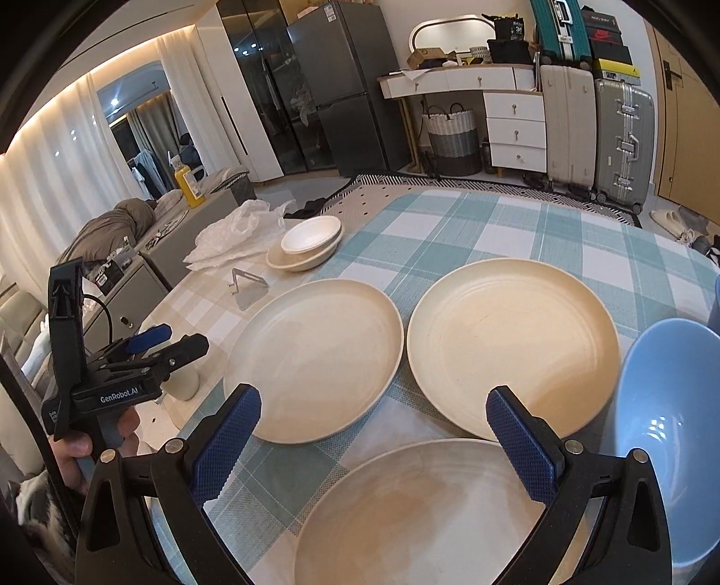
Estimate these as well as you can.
(1) If I'm looking through this camera, how far away is the spot at pixel (499, 96) (cm)? Tell me briefly.
Solution: It's 119.6 cm away.
(2) If I'm looking through this camera, how far away is the spot at pixel (319, 141) (cm)? Tell me briefly.
Solution: Looks like 226.2 cm.
(3) Would the spot at pixel (547, 125) be farther from the viewpoint than the spot at pixel (514, 461)? (Y/N)
Solution: Y.
